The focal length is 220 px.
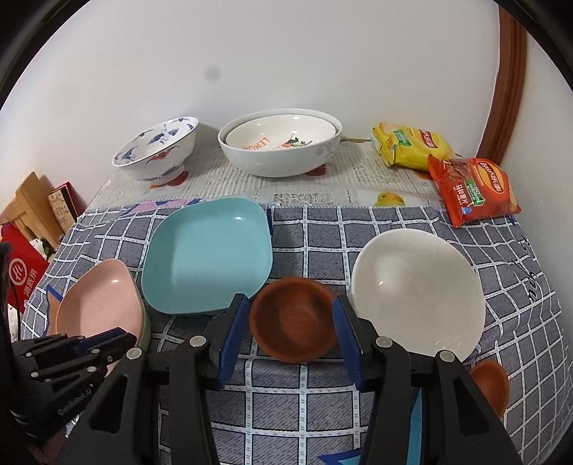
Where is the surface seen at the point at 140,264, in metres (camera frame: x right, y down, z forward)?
(-0.196, 0.027, 0.238)

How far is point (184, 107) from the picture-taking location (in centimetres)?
36.1

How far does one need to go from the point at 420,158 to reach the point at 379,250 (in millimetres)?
257

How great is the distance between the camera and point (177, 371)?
0.054 metres

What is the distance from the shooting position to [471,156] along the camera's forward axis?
0.420m

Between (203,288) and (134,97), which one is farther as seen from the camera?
(134,97)

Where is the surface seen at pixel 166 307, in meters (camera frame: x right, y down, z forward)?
(-0.121, 0.061, 0.184)

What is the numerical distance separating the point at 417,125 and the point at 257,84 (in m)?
0.357

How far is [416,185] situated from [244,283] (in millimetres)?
304

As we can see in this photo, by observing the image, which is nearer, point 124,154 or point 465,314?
point 465,314

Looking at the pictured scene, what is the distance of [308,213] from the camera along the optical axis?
0.878 feet

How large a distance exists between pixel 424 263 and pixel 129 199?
1.539ft

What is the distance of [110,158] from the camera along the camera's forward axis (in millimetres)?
417

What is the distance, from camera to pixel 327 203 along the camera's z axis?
27.9 cm

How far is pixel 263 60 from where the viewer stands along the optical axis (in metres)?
0.305

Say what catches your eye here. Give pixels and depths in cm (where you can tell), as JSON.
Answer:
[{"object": "small brown bowl", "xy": [294, 318], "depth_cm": 18.2}, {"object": "teal square plate", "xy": [211, 258], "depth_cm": 23.5}, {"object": "white bowl", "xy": [417, 290], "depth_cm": 17.2}, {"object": "blue-patterned bowl", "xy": [158, 150]}]

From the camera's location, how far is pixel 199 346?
67mm

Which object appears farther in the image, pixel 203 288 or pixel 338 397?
pixel 203 288
